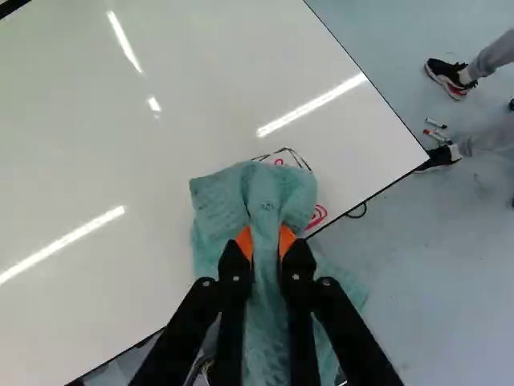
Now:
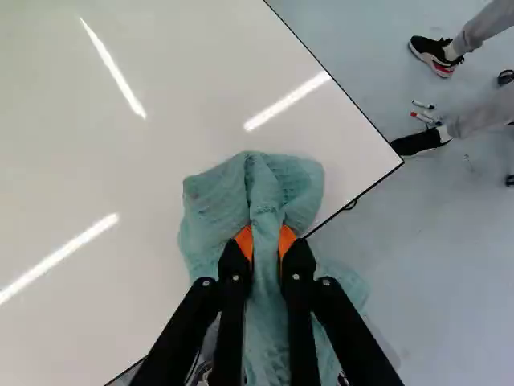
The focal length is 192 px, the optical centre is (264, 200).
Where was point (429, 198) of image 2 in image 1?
[437, 213]
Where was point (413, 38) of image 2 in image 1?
[429, 60]
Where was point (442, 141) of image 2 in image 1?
[453, 159]
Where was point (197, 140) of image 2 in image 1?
[251, 125]
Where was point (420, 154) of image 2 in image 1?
[430, 170]
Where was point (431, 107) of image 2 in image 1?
[444, 126]
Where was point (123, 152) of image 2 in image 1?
[186, 130]
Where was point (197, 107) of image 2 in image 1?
[253, 98]
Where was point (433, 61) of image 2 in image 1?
[447, 83]
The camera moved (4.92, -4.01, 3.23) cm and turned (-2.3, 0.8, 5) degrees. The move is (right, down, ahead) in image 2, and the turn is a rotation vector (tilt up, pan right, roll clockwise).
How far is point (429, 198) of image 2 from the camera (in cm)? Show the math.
In image 1: (437, 213)
Lens distortion: small
Without the rotation = (437, 213) rotated by (2.3, -0.8, -5) degrees = (432, 190)
Parallax in y = 190 - 198 = -8 px, too small to triangulate
Depth ≈ 100.4 cm
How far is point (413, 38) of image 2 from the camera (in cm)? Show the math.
In image 1: (429, 60)
Lens distortion: too large to triangulate
Depth ≈ 109.0 cm
